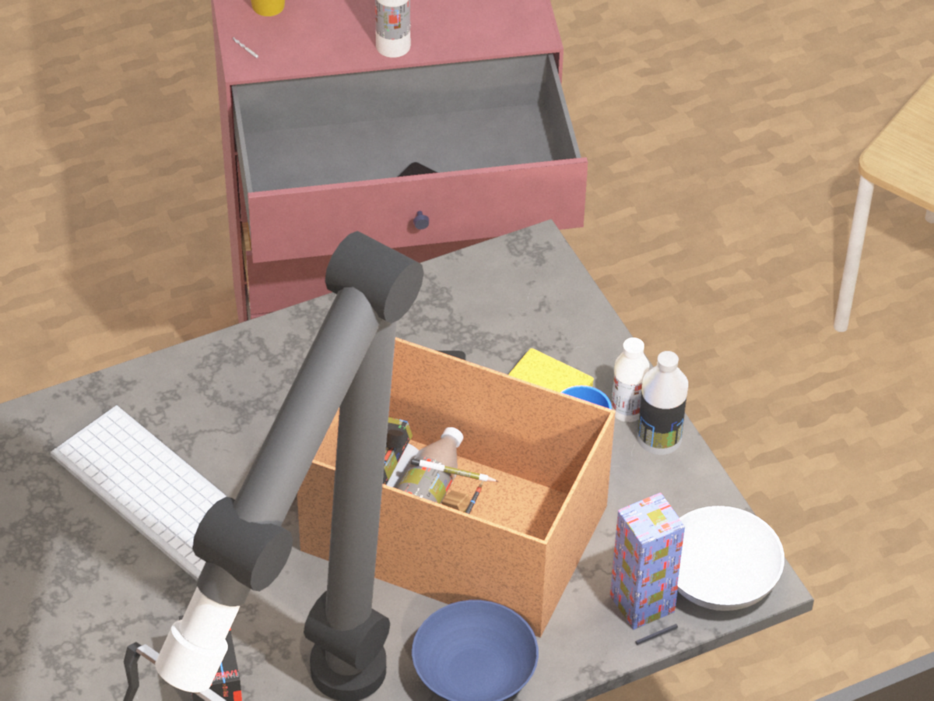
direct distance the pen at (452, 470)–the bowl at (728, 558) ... 0.4 metres.
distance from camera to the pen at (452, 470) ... 3.7 metres.
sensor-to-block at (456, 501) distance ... 3.7 metres.
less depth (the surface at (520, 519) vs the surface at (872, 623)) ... The surface at (520, 519).
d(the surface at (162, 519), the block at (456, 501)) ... 0.4 metres.
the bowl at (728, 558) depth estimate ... 3.8 metres.
